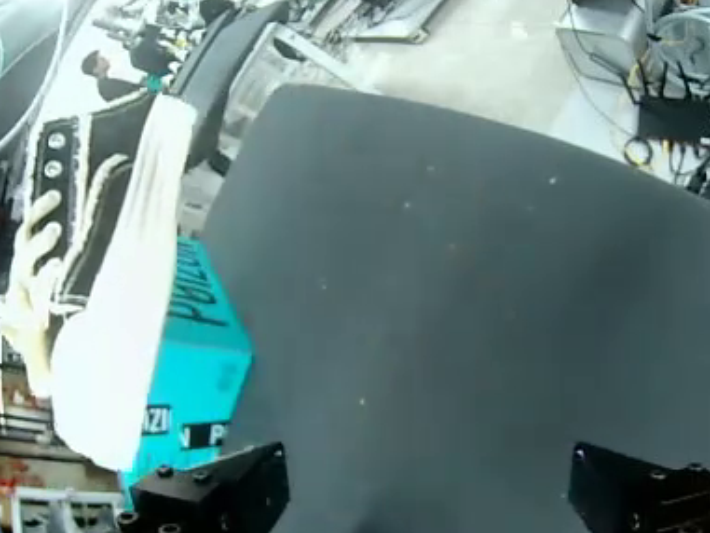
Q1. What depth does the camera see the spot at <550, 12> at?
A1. I'd estimate 1.178 metres.

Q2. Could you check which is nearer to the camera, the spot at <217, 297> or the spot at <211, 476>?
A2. The spot at <211, 476>, it seems.

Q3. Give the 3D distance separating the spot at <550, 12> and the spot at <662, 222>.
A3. Looks like 1.489 metres.

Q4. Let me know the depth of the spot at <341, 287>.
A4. I'd say 0.414 metres.

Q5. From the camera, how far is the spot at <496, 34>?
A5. The camera is 1.340 metres from the spot at <496, 34>.

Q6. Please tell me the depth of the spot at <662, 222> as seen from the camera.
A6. Somewhere near 0.201 metres.

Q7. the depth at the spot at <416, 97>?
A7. Estimated at 1.561 metres.

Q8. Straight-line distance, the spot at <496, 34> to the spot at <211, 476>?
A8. About 1.718 metres apart.

